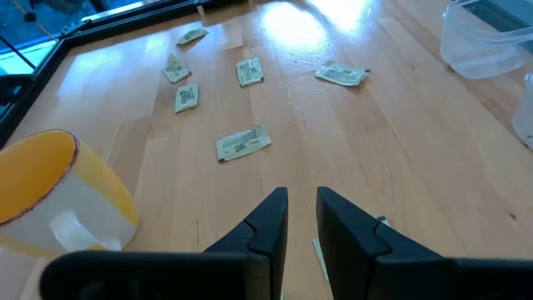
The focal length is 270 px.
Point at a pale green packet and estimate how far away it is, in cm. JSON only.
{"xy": [245, 142], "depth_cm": 30.7}
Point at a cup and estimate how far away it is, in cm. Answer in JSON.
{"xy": [69, 212], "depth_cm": 18.3}
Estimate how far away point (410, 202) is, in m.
0.226
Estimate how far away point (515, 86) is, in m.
0.281
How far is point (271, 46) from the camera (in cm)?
42.9
